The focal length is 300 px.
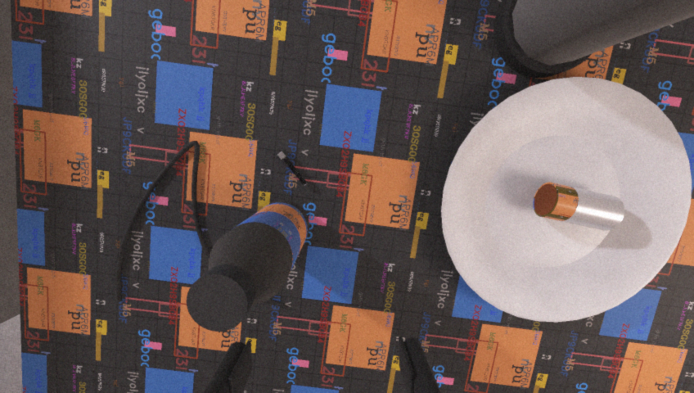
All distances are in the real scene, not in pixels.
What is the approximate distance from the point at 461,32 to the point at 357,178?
164 mm

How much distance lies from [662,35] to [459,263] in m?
0.28

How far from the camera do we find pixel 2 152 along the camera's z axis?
1.639 feet

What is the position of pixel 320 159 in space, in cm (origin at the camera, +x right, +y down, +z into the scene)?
(-2.6, -3.6, 29.4)

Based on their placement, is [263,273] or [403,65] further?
[403,65]

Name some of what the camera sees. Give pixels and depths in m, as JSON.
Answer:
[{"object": "battery", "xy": [578, 206], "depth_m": 0.263}, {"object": "plate", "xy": [574, 152], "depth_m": 0.289}, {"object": "bottle", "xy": [248, 265], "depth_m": 0.167}, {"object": "bolt", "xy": [292, 168], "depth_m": 0.289}]

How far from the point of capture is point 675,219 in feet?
0.93

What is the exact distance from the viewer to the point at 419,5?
27.3cm

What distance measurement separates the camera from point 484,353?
1.065 feet

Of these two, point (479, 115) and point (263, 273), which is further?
point (479, 115)

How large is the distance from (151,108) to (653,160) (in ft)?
1.55

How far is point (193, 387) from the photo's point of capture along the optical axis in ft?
1.09

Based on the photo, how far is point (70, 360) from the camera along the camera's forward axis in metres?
0.33

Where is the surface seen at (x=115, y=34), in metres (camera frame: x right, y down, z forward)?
(-0.212, -0.148, 0.278)

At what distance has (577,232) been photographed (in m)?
0.30

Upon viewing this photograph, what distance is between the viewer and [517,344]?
1.060 ft

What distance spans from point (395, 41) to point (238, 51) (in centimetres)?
14.5

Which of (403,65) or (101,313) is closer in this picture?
(403,65)
